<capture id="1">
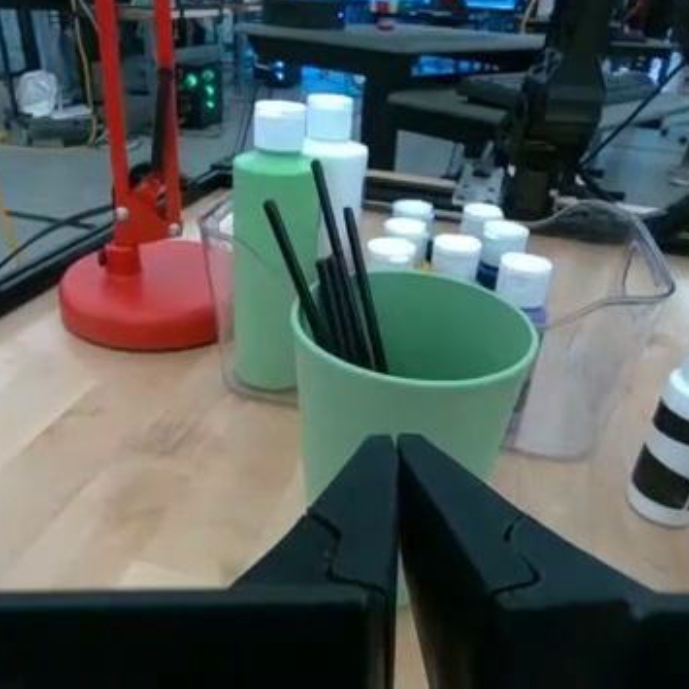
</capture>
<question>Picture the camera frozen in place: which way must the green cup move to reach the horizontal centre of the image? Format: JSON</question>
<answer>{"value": "left"}</answer>
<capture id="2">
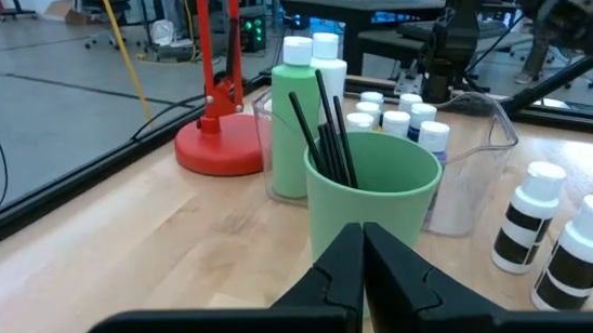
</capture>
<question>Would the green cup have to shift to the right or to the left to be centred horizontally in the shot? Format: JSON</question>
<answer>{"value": "left"}</answer>
